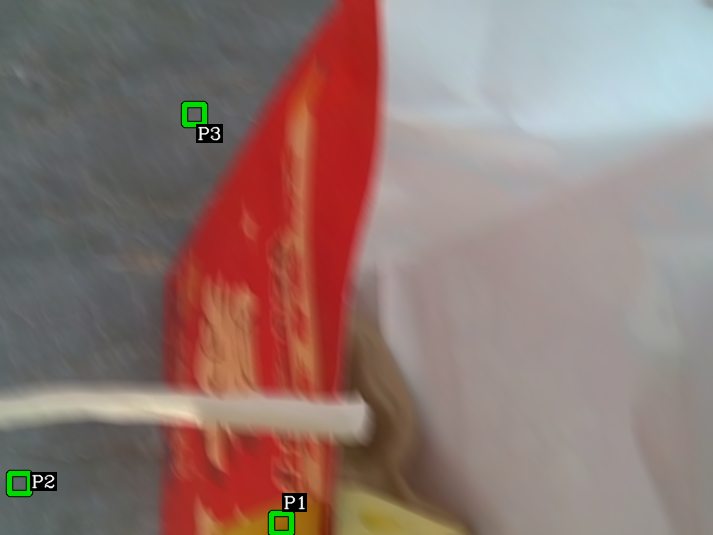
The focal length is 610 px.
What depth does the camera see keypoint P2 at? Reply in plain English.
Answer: The depth at keypoint P2 is 0.282 meters.
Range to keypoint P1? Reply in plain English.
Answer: The depth at keypoint P1 is 0.078 meters.
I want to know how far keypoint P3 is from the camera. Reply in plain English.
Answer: The camera is separated from keypoint P3 by 0.364 meters.
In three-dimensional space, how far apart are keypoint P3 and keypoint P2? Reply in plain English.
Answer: The segment joining keypoint P3 and keypoint P2 has a length of 0.225 meters.
